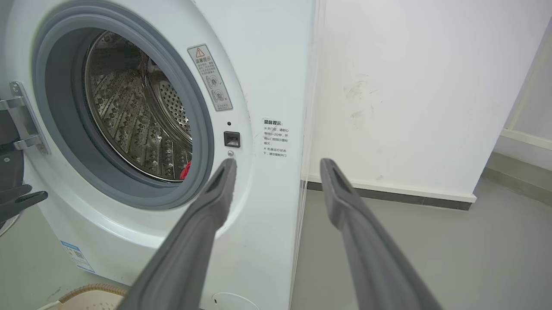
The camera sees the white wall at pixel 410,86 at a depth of 29 inches.
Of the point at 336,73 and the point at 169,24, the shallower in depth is the point at 169,24.
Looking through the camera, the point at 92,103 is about 18 inches away.
